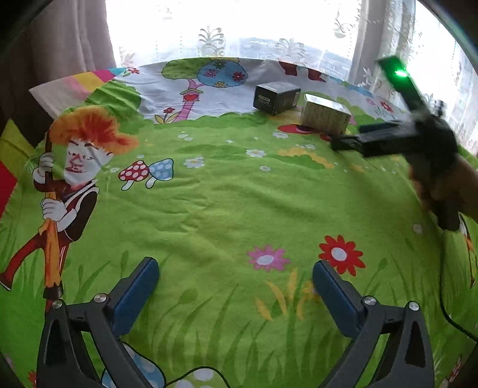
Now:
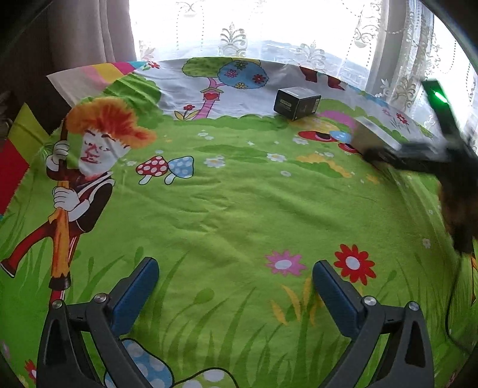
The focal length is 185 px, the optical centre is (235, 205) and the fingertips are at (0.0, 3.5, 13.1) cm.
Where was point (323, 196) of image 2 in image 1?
[305, 188]
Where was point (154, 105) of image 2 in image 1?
[135, 110]
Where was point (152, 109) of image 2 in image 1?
[133, 114]
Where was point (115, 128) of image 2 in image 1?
[98, 136]
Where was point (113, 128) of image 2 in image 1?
[95, 136]
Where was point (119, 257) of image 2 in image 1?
[106, 262]
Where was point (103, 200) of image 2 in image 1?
[89, 208]
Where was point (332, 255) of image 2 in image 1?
[317, 248]
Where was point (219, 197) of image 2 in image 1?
[199, 197]
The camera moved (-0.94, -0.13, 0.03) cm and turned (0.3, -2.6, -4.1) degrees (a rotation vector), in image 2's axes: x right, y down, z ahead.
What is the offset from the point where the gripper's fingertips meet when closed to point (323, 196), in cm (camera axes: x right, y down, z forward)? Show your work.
In image 1: (305, 188)
Lens distortion: small
Without the rotation = (305, 188) rotated by (-0.3, 2.6, 4.1) degrees = (316, 194)
Parallax in x = 316 - 323 = -7 px, too small to triangulate
Estimated depth ≈ 15.7 cm
Right of the camera ≈ 8.1 cm
Down from the camera ≈ -0.8 cm
From the fingertips = (right, down, depth) - fingertips = (8.1, -0.8, 15.7) - (0.0, 3.5, 13.1) = (8.1, -4.3, 2.6) cm
Between the fingers? no
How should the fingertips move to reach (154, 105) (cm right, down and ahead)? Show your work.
In image 1: (135, 110)
Lens distortion: too large to triangulate
Estimated depth ≈ 24.2 cm
Right of the camera ≈ -13.0 cm
Down from the camera ≈ -16.0 cm
From the fingertips = (right, down, depth) - fingertips = (-13.0, -16.0, 24.2) - (0.0, 3.5, 13.1) = (-13.0, -19.5, 11.1) cm
Between the fingers? no
